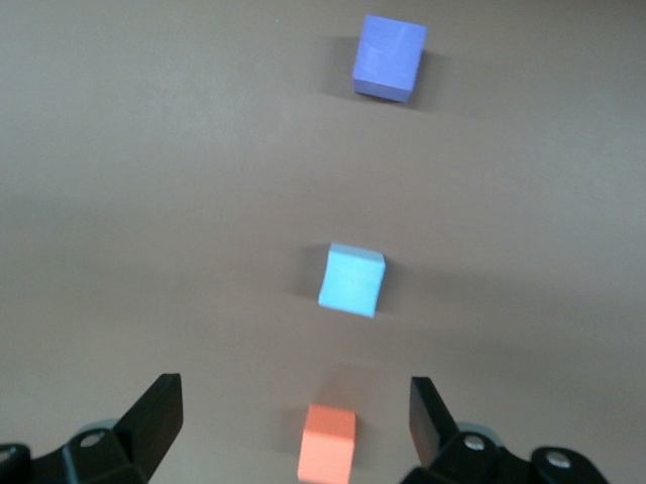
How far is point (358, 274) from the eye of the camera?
16.53 inches

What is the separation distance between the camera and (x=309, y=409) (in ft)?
1.652

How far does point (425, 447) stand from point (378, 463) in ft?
1.495

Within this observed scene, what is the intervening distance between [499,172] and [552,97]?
9.7 centimetres

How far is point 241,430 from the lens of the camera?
1.732ft

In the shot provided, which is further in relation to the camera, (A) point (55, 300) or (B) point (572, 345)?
(A) point (55, 300)

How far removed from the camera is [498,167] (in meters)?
0.440

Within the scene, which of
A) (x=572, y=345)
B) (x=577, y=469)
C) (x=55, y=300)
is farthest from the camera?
(x=55, y=300)

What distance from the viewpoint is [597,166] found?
16.97 inches

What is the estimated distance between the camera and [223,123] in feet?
1.502

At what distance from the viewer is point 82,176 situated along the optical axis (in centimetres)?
48.4

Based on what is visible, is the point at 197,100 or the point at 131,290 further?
the point at 131,290

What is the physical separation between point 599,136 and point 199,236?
1.555 ft

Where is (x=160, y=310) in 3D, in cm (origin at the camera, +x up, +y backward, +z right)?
(-8.7, -50.6, -21.4)

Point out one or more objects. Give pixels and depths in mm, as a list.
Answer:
- orange block [328,455]: 459 mm
- blue block [351,281]: 421 mm
- purple block [389,57]: 377 mm

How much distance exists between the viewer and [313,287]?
48.4 cm

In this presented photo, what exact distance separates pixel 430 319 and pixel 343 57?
1.057ft

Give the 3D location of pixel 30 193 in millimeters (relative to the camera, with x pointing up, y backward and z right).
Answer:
(64, -493, -376)
